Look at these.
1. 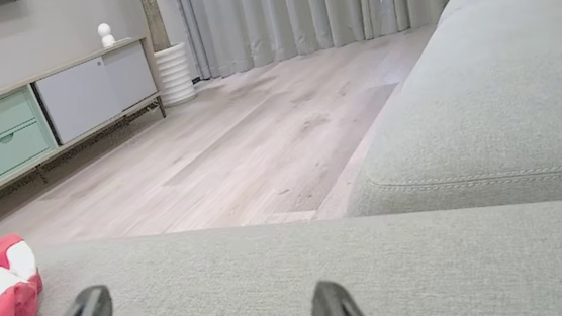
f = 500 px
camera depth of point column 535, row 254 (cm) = 30
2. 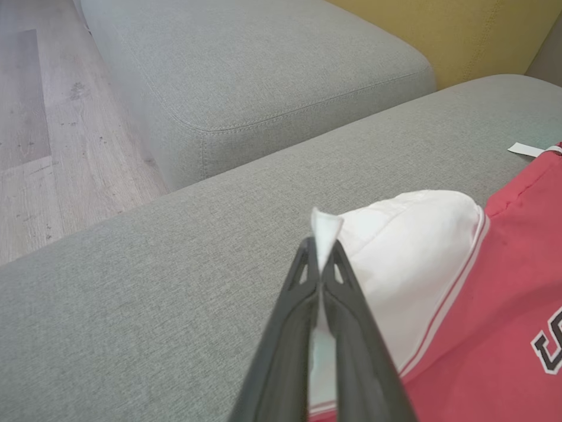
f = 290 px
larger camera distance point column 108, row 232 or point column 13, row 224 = point column 13, row 224
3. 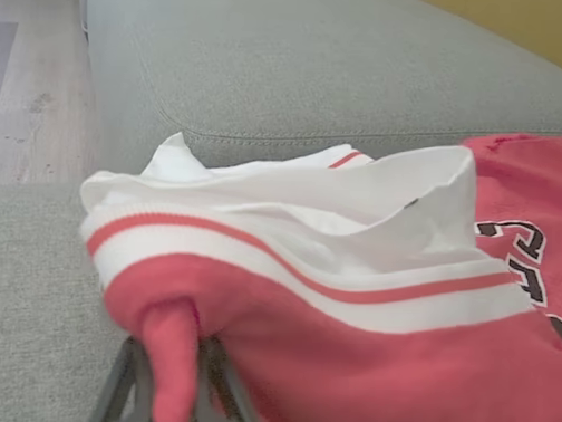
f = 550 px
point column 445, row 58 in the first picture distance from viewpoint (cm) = 93
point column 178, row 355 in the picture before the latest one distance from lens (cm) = 19
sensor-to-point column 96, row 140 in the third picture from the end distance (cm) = 310
